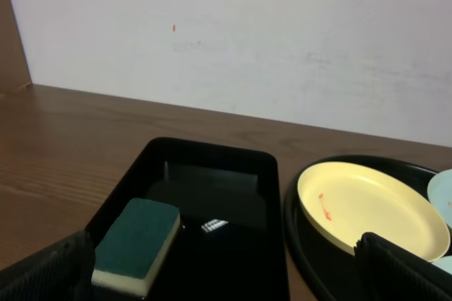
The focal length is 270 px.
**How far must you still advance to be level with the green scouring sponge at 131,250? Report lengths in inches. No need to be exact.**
About 4 inches, forward only.

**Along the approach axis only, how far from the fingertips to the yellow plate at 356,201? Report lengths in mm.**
Roughly 245 millimetres.

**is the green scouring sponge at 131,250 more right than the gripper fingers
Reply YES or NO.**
NO

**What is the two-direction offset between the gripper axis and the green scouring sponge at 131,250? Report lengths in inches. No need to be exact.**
Move the gripper 3 inches left and 5 inches down.

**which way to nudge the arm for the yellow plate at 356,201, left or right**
Right, judging by the image.

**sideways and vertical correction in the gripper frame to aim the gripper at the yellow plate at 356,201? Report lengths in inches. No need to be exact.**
Aligning the claw with the yellow plate at 356,201 in the gripper frame takes 7 inches right and 6 inches down.

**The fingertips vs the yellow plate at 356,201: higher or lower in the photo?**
The fingertips are lower in the photo.

